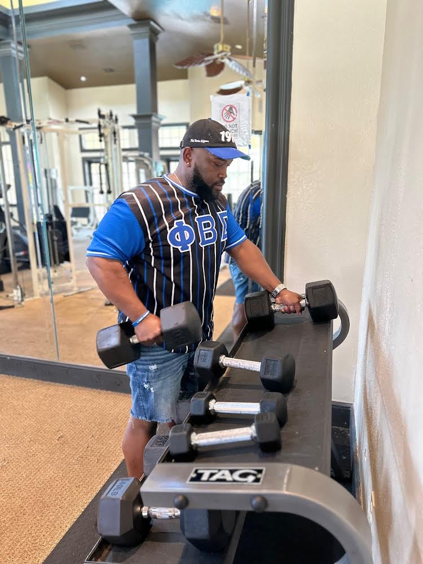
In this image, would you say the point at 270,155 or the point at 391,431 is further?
the point at 270,155

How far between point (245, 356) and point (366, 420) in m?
0.59

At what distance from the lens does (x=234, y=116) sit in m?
2.21

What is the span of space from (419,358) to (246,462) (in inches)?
15.0

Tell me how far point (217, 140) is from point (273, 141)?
671 mm

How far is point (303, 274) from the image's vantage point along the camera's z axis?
6.77 ft

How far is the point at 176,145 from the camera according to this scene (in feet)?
33.9

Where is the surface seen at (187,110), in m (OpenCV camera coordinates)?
(-0.58, -4.12, 9.81)

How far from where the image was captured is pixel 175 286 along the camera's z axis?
56.1 inches

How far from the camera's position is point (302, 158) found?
1941mm

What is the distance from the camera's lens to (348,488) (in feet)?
5.81

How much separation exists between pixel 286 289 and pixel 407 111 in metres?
0.75

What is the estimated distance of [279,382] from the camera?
3.25ft

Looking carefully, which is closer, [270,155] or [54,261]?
[270,155]

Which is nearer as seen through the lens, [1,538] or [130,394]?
[1,538]

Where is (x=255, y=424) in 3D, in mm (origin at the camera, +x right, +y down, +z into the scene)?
(85, 274, 783)

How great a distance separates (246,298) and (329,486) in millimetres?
856

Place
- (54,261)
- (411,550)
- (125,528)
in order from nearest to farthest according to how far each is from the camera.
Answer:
(411,550), (125,528), (54,261)

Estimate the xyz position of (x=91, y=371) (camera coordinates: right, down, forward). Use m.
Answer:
(-0.82, 0.61, 2.77)

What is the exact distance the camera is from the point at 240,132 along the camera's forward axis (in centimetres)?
221

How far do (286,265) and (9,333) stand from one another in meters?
2.85

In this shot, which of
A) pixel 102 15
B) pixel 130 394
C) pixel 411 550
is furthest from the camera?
pixel 102 15

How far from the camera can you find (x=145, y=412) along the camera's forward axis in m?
1.52
